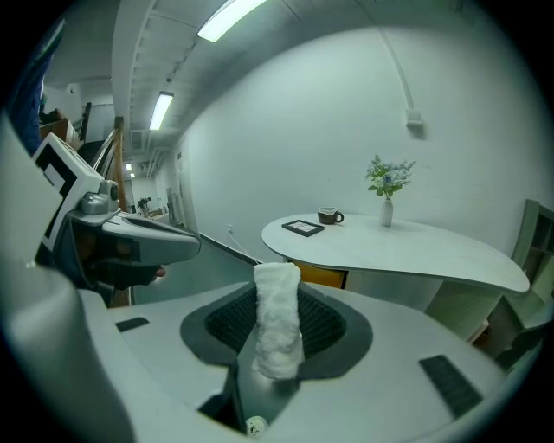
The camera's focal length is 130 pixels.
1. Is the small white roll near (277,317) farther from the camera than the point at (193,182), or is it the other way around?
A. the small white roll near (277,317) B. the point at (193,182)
B. the point at (193,182)
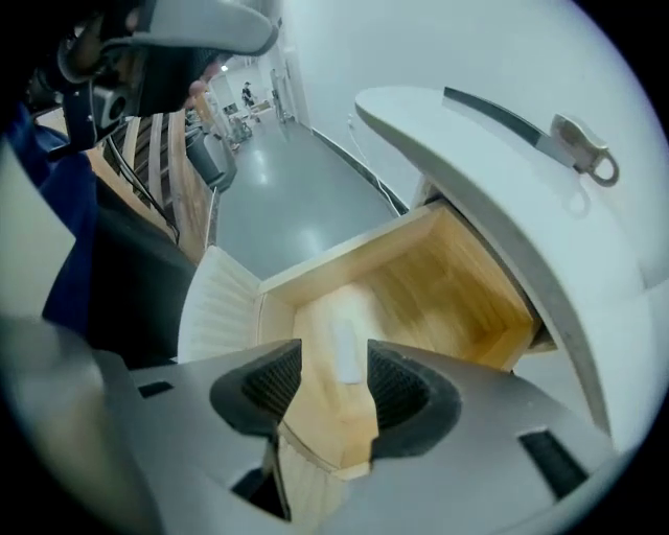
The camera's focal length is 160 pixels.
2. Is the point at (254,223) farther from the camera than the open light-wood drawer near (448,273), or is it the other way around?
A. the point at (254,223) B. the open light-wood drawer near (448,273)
A. the point at (254,223)
